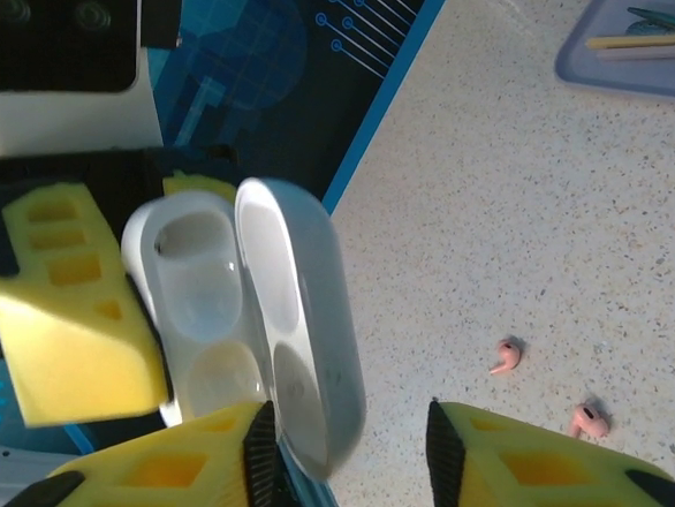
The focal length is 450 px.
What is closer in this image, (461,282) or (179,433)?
(179,433)

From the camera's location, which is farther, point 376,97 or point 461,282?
point 376,97

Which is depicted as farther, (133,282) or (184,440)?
(133,282)

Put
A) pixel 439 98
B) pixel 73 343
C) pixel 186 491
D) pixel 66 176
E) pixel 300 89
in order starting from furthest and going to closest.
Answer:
1. pixel 300 89
2. pixel 439 98
3. pixel 66 176
4. pixel 73 343
5. pixel 186 491

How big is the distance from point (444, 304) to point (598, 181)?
0.17 metres

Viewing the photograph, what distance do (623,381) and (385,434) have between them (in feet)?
0.76

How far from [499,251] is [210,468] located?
1.274 ft

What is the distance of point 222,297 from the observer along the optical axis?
9.5cm

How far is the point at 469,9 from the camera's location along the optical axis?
1.940 ft

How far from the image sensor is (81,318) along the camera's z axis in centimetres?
8.4

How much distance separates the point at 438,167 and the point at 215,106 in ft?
1.12

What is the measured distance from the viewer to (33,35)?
0.12 meters

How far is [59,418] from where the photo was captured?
93 mm

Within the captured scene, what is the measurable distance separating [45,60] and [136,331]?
0.278 ft

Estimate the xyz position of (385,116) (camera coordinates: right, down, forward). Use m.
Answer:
(0.072, -0.204, 0.674)

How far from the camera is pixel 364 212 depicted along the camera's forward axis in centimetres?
62.9

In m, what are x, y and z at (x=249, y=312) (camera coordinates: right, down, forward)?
(-0.018, 0.012, 0.095)

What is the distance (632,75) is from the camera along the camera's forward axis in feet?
1.18

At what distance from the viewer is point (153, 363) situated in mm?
84

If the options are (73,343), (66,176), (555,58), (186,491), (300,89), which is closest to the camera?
(186,491)

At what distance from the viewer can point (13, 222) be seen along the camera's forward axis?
0.10 metres

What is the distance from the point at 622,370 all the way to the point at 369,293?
303mm

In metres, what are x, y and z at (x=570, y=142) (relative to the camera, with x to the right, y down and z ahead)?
(0.204, -0.097, 0.389)
